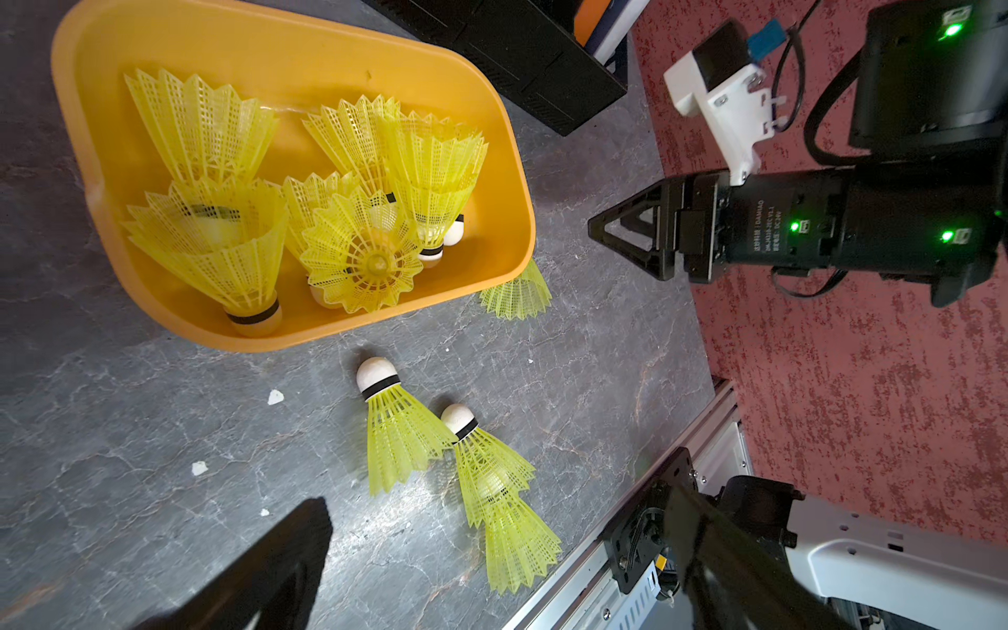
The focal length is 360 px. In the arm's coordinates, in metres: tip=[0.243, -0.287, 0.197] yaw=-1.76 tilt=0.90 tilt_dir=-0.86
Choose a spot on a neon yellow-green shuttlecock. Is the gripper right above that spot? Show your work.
Neon yellow-green shuttlecock: at (211, 132)
Where the gripper would land: (328, 437)
Error right in the picture ≈ -0.081 m
Error up in the picture ≈ 0.150 m
Picture right, in the arm's axes = (cos(yaw), sin(yaw)) = (cos(-1.76), sin(-1.76)) = (-0.188, -0.982)
Picture up, in the arm's axes = (-sin(yaw), cos(yaw)) = (0.982, -0.188)
Move = error right × picture right + error up × picture up = -0.081 × (-0.188, -0.982) + 0.150 × (0.982, -0.188) = (0.163, 0.051) m
Goal = tip + move = (0.243, -0.287) + (0.163, 0.051) = (0.406, -0.236) m
Distance to move = √(0.163² + 0.051²) = 0.171 m
Lined up (within 0.02 m)? 0.171 ≥ 0.02, so no
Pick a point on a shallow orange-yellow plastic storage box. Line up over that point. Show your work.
Shallow orange-yellow plastic storage box: at (299, 62)
Where the gripper would land: (328, 437)
Error right in the picture ≈ -0.046 m
Error up in the picture ≈ 0.213 m
Picture right, in the arm's axes = (cos(yaw), sin(yaw)) = (cos(-1.76), sin(-1.76)) = (-0.188, -0.982)
Picture up, in the arm's axes = (-sin(yaw), cos(yaw)) = (0.982, -0.188)
Move = error right × picture right + error up × picture up = -0.046 × (-0.188, -0.982) + 0.213 × (0.982, -0.188) = (0.218, 0.005) m
Goal = tip + move = (0.243, -0.287) + (0.218, 0.005) = (0.461, -0.282) m
Distance to move = √(0.218² + 0.005²) = 0.218 m
Lined up before the move (within 0.02 m)? 0.218 ≥ 0.02, so no
